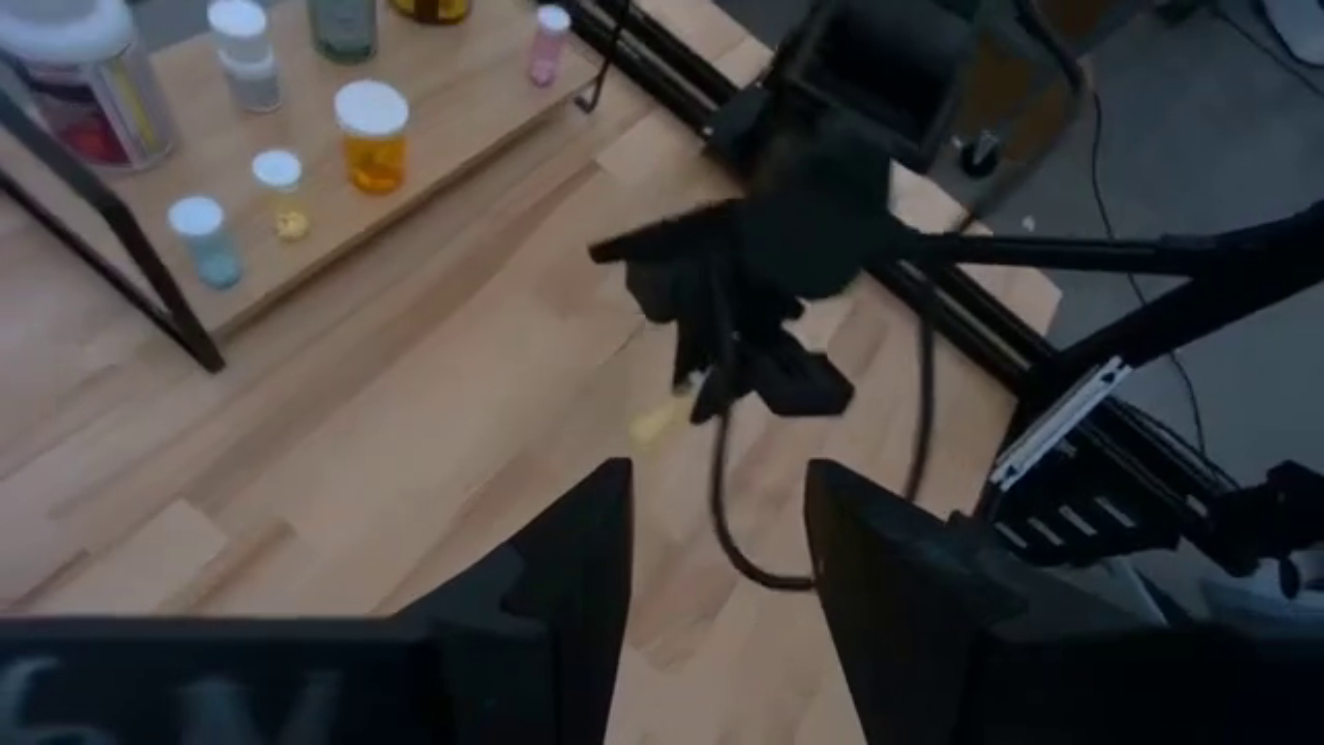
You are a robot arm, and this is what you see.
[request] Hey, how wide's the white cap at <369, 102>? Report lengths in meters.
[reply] Just about 0.044 meters.
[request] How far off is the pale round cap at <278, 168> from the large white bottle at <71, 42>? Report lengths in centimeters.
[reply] Around 10.7 centimeters, point to point.
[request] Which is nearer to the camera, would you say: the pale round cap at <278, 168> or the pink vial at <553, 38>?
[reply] The pale round cap, it seems.
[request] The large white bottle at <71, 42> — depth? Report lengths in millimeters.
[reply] About 350 millimeters from the camera.
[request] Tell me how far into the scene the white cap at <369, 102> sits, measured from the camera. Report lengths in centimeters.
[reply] Looks like 43.5 centimeters.
